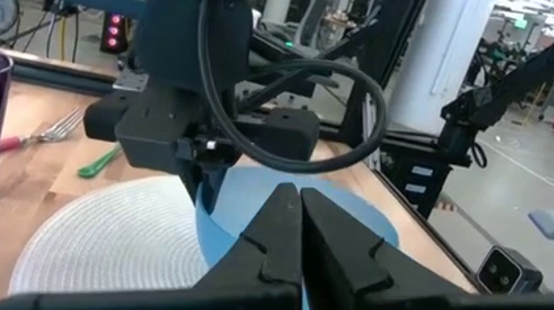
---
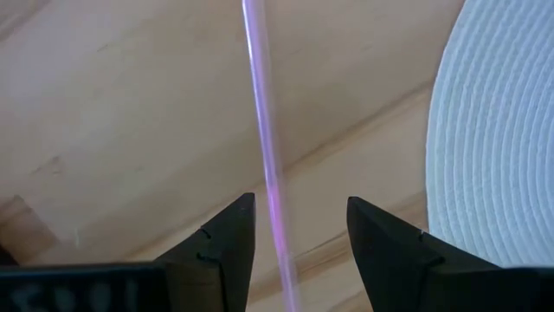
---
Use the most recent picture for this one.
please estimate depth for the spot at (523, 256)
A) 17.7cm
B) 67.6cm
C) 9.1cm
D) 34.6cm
A
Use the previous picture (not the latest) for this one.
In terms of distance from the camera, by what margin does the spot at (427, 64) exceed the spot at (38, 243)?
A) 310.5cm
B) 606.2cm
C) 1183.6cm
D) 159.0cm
A
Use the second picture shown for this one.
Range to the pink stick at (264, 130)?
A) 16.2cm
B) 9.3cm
A
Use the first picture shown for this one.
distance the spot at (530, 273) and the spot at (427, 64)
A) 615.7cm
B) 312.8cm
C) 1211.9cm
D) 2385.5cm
B
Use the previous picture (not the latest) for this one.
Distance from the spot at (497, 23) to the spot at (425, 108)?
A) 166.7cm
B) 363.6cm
A
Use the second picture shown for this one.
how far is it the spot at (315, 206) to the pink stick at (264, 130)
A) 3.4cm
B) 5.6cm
B
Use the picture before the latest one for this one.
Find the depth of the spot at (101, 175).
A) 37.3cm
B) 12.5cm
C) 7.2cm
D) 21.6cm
A
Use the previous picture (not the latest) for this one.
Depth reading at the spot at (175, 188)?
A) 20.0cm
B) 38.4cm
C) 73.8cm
B
